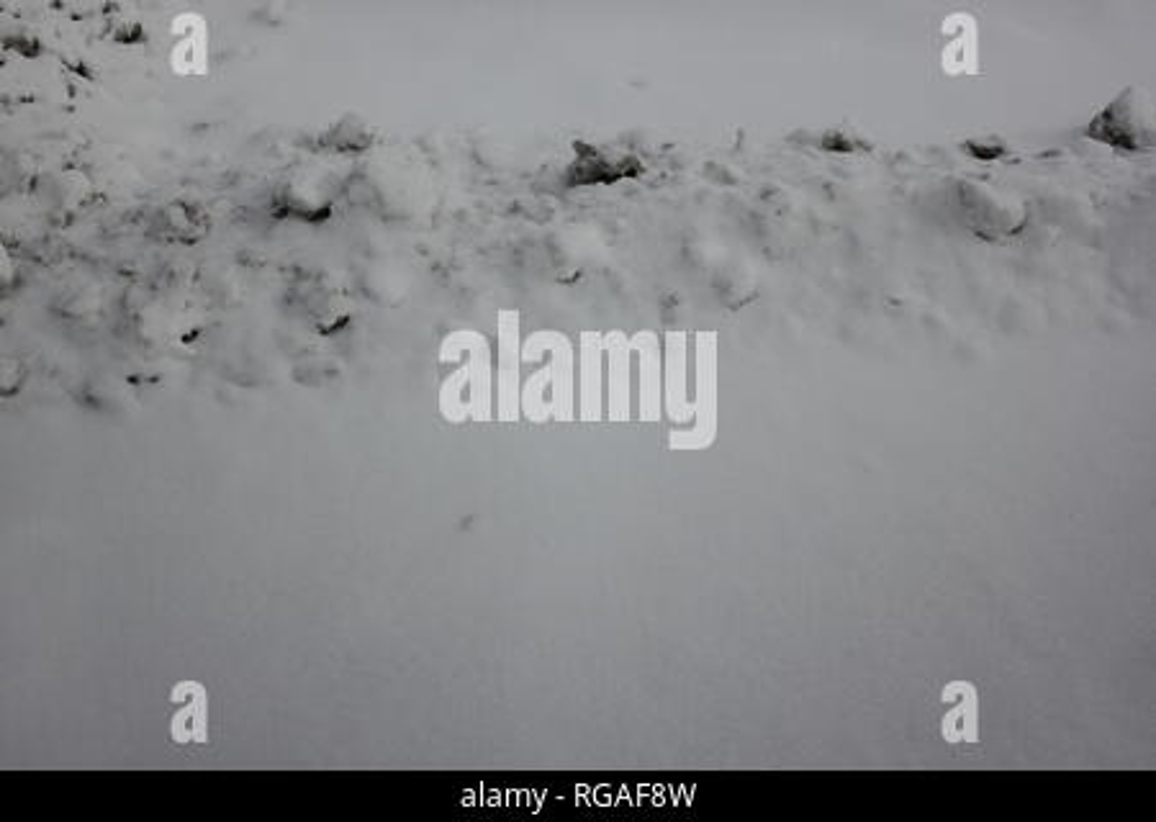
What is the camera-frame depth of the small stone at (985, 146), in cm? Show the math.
Opposite edges: (964, 149), (1006, 143)
Physical size across the line of sight ≈ 18.6 cm
Size in pixels = √((1006 − 964)² + (149 − 143)²) = 42 px
Focal length ≈ 840 px
Distance from the camera = focal length × physical size ÷ size in pixels = 840 × 18.6 ÷ 42 = 372.0 cm
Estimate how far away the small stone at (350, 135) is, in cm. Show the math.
Opposite edges: (319, 136), (375, 136)
Physical size across the line of sight ≈ 23.4 cm
Size in pixels = 375 − 319 = 56 px
Distance from the camera = focal length × physical size ÷ size in pixels = 840 × 23.4 ÷ 56 = 351.0 cm
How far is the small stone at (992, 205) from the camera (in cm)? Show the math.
Opposite edges: (955, 187), (1027, 219)
Physical size across the line of sight ≈ 30.3 cm
Size in pixels = √((1027 − 955)² + (219 − 187)²) = 79 px
Distance from the camera = focal length × physical size ÷ size in pixels = 840 × 30.3 ÷ 79 = 322.2 cm
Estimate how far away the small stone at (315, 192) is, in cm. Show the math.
Opposite edges: (272, 187), (343, 187)
Physical size across the line of sight ≈ 27.4 cm
Size in pixels = 343 − 272 = 71 px
Distance from the camera = focal length × physical size ÷ size in pixels = 840 × 27.4 ÷ 71 = 324.2 cm
